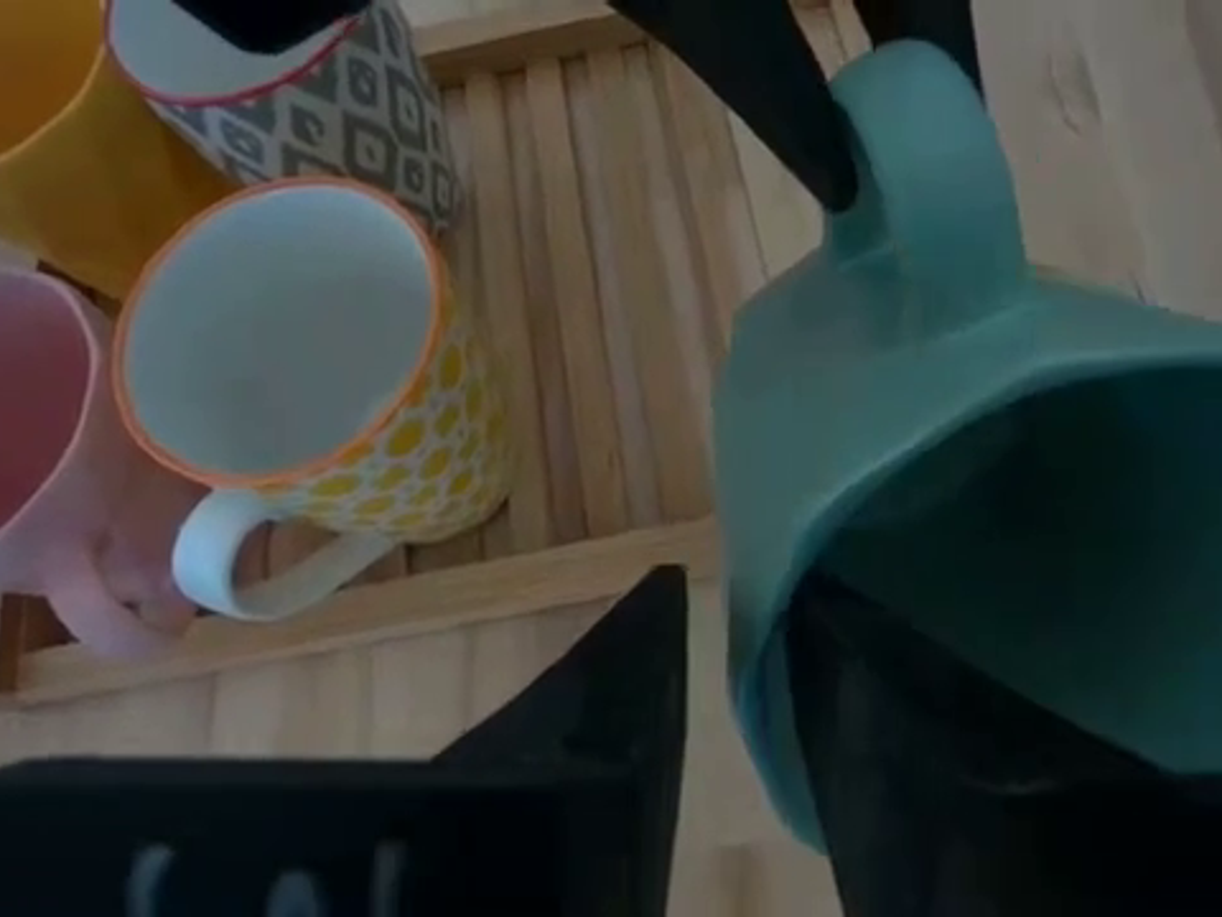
Query: If pixel rows were numbered from the bottom of the photo upward, which of the yellow-patterned white mug at (x=309, y=396) or the grey-patterned white mug at (x=316, y=110) would sit on a higher-numbered row?
Result: The grey-patterned white mug.
Query: The grey-patterned white mug at (x=316, y=110) would end up on which side, right or left, if the picture were turned through 180°?
Result: Right.
Query: If your eyes travel down the frame, which of the yellow-patterned white mug at (x=309, y=396) or the grey-patterned white mug at (x=316, y=110) is the final one they meet?
Result: The yellow-patterned white mug.
